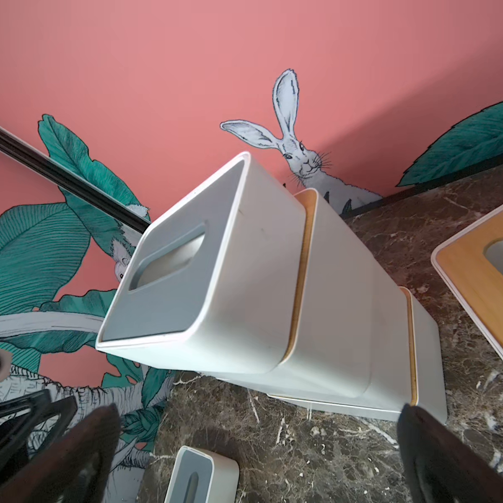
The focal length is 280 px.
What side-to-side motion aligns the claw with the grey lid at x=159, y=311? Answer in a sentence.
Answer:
Compared with the fingertips, the grey lid at x=159, y=311 sits off to the side by 6.2 centimeters to the left.
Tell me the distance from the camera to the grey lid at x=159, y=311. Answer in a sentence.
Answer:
The grey lid at x=159, y=311 sits 17.9 centimeters from the camera.
